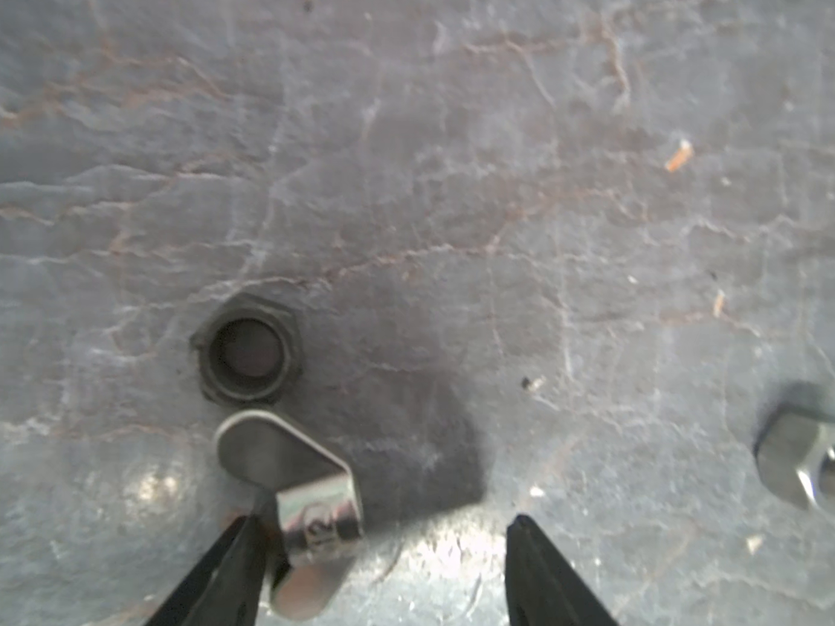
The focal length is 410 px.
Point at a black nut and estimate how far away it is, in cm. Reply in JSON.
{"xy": [248, 343], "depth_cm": 8.5}
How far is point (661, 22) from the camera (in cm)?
10.0
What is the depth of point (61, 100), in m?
0.081
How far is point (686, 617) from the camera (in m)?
0.123
